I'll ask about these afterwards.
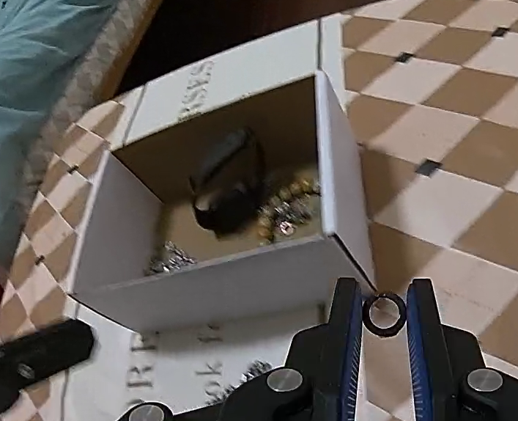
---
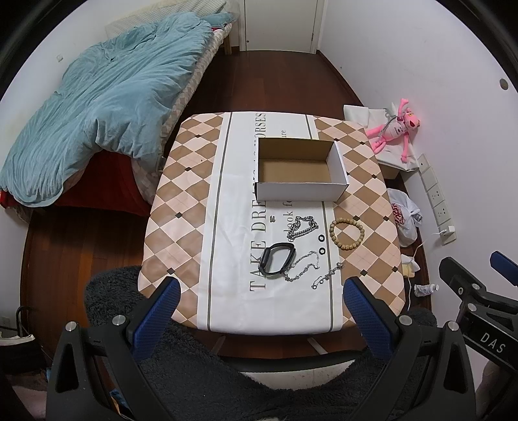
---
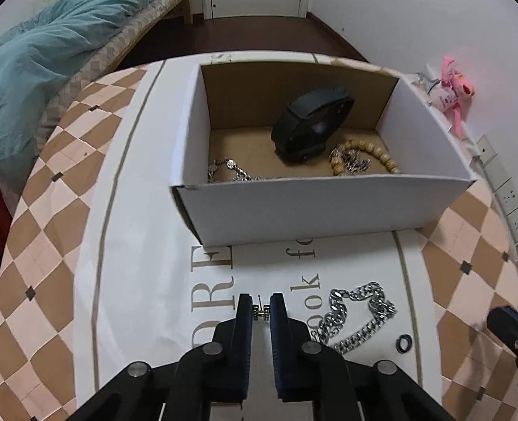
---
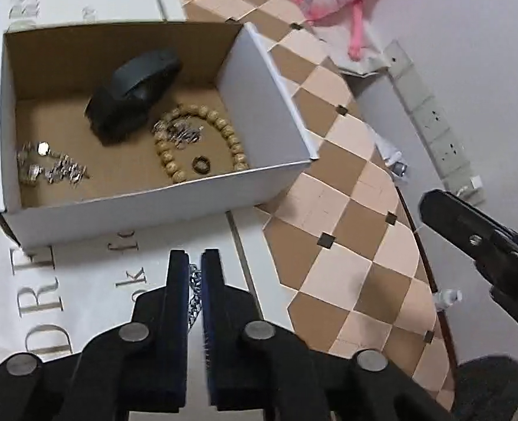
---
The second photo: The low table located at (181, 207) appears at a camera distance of four hundred five millimetres.
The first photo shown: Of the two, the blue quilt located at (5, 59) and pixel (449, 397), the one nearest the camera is pixel (449, 397).
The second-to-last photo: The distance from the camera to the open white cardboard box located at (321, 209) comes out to one hundred twenty-eight millimetres.
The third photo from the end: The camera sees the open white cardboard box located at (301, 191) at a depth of three hundred seventy-nine millimetres.
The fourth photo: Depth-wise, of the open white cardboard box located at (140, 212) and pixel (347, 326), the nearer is the open white cardboard box located at (140, 212).
